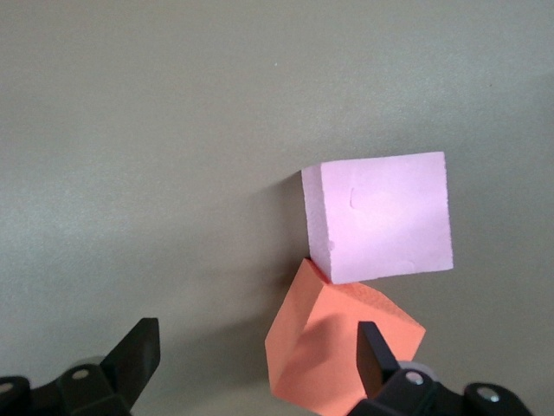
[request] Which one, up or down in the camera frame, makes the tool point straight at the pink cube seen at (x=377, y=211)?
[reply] Up
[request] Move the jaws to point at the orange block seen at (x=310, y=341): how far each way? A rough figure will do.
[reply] 25 millimetres right, then 1 millimetre down
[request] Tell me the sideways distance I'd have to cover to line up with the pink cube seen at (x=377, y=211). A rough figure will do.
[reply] 58 millimetres right
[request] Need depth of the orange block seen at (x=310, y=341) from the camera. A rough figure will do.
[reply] 163 millimetres
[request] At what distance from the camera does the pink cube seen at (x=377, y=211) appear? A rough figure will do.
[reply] 162 millimetres
